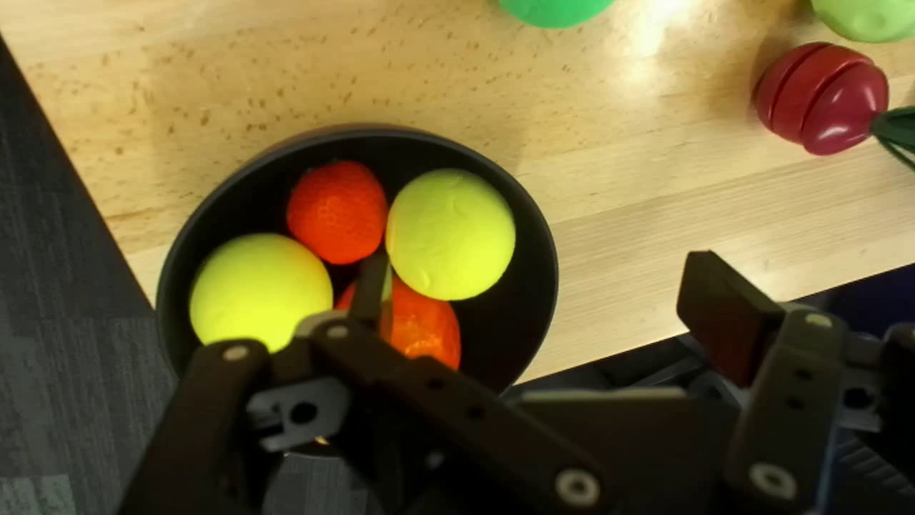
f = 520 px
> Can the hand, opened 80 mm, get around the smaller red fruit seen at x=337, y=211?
Yes.
